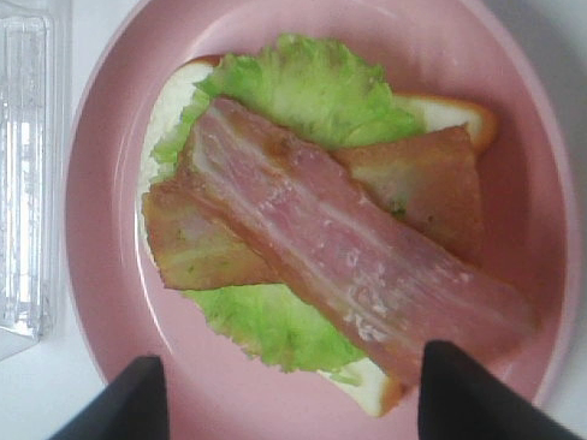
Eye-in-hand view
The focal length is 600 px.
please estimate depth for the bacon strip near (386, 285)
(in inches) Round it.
~7 in.

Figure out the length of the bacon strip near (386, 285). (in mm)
~125 mm.

